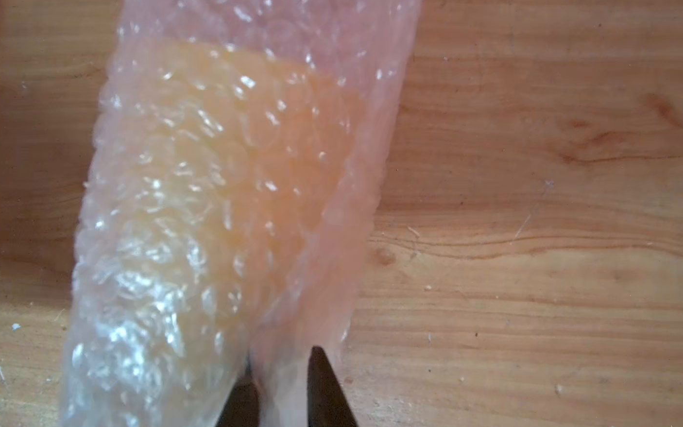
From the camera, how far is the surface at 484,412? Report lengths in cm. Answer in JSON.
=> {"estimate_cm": 17.7}
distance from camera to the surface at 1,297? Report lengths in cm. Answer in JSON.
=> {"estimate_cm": 15.7}
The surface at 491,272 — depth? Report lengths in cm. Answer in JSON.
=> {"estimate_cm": 17.1}
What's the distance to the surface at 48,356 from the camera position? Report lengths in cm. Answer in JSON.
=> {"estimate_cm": 16.1}
